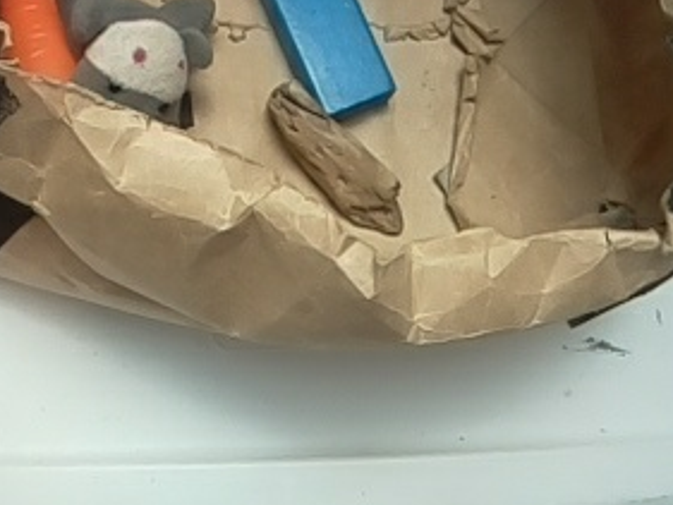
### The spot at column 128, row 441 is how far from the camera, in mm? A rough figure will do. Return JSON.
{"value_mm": 276}

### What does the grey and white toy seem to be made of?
It seems to be made of soft, plush fabric.

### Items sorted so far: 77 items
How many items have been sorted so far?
77 items

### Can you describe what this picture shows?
A crumpled brown paper bag on a white surface holds a blue block, a brown piece that looks like wood, a grey and white plush toy and part of an orange object.

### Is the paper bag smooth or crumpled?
Crumpled

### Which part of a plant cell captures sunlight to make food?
The chloroplast

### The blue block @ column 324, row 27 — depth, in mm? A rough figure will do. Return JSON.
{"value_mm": 297}

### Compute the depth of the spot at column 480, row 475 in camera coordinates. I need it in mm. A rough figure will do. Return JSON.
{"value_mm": 294}

